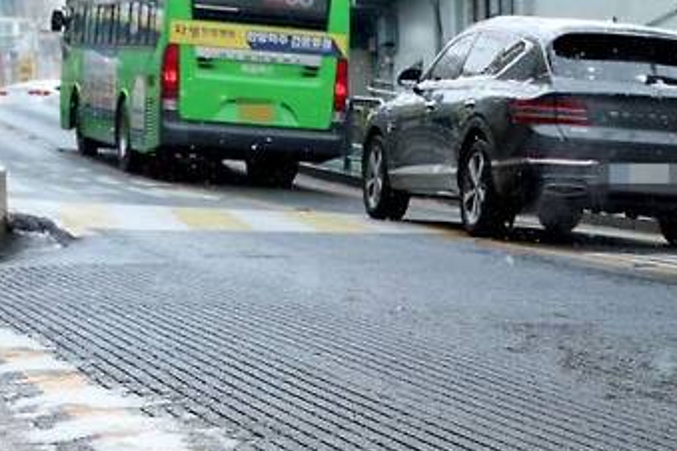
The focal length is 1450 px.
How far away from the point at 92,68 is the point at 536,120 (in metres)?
13.1

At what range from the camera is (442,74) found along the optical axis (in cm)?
1374

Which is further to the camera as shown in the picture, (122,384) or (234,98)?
(234,98)

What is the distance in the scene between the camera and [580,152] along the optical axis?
38.2ft

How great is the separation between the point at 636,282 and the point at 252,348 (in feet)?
12.1

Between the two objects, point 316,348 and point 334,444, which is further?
point 316,348

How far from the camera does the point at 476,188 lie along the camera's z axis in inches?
496

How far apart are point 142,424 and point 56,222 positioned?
7652 mm

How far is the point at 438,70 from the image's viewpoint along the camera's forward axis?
13871mm

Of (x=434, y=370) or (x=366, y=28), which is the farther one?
(x=366, y=28)

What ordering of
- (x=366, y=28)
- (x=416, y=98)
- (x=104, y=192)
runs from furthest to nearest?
(x=366, y=28), (x=104, y=192), (x=416, y=98)

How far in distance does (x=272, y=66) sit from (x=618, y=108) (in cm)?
897

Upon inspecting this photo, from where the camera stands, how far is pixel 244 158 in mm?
20675

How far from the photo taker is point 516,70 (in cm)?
1218

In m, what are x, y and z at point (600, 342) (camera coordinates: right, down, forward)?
(1.16, 0.52, 6.51)

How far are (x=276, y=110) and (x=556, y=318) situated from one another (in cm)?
1314

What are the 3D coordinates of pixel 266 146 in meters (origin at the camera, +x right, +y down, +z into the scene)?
(-1.00, -1.09, 20.06)

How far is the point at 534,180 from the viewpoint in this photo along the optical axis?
1174 cm

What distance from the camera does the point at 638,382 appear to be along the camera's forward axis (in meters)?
5.55

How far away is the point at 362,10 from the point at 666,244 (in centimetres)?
2637

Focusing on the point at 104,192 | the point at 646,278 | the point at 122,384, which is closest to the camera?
the point at 122,384

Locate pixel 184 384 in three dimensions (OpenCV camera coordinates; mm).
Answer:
(-570, 589, 5345)

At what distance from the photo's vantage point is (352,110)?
24.6 m
